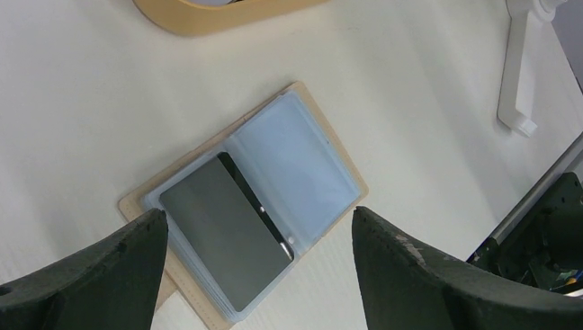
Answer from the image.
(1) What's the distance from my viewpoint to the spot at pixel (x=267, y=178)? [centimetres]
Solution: 26.0 cm
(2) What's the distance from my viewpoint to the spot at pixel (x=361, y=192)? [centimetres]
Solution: 31.1 cm
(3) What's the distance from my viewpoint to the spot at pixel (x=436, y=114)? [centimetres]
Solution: 38.2 cm
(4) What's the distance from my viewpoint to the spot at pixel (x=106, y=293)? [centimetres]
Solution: 8.6 cm
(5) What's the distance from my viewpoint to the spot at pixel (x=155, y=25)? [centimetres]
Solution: 24.7 cm
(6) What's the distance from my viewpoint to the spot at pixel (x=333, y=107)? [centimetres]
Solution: 31.6 cm
